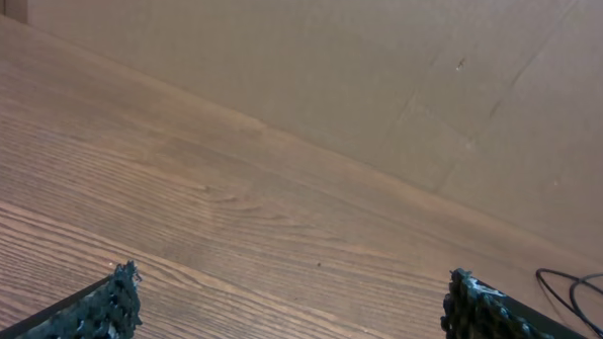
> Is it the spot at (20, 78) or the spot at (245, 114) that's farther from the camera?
The spot at (245, 114)
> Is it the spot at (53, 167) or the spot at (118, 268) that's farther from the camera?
The spot at (53, 167)
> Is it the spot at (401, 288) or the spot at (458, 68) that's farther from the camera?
The spot at (458, 68)
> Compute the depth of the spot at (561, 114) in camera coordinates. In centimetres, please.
58.2 cm
